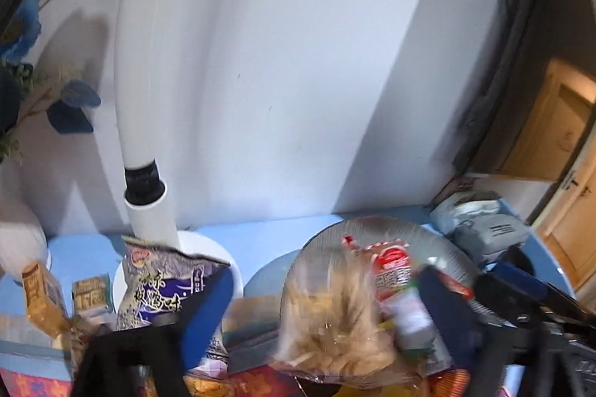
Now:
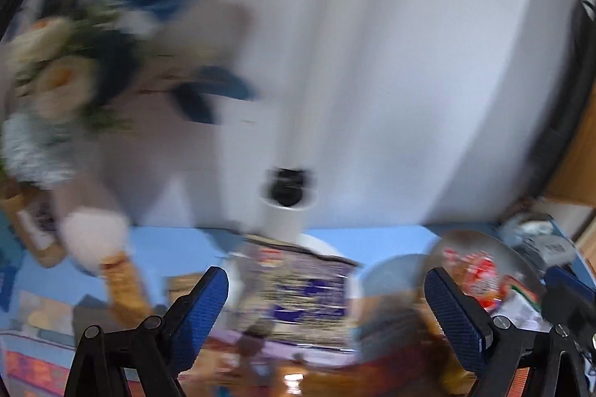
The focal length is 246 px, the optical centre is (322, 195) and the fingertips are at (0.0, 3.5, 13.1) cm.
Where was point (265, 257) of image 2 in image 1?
[137, 257]
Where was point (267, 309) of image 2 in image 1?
[136, 310]
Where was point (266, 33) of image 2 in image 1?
[113, 41]
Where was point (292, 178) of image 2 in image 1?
[137, 176]
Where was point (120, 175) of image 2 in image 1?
[33, 190]
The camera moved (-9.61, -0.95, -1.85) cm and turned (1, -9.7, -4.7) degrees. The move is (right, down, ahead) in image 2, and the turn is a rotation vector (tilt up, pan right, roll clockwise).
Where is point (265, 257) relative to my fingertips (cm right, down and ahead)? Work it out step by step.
Same point in image 1: (137, 257)
Lens distortion: too large to triangulate
Estimated depth ≈ 22.9 cm
Right of the camera ≈ -5.5 cm
Down from the camera ≈ 6.0 cm
From the fingertips = (right, down, depth) - fingertips = (-5.5, 6.0, 22.9) - (0.0, 3.5, 13.1) = (-5.5, 2.5, 9.8) cm
Would the fingertips close on that exact spot? no
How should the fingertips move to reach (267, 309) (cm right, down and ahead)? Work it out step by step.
Same point in image 1: (136, 310)
Lens distortion: too large to triangulate
Estimated depth ≈ 20.3 cm
Right of the camera ≈ -5.0 cm
Down from the camera ≈ 10.4 cm
From the fingertips = (right, down, depth) - fingertips = (-5.0, 10.4, 20.3) - (0.0, 3.5, 13.1) = (-5.0, 6.9, 7.2) cm
Would the fingertips close on that exact spot? no
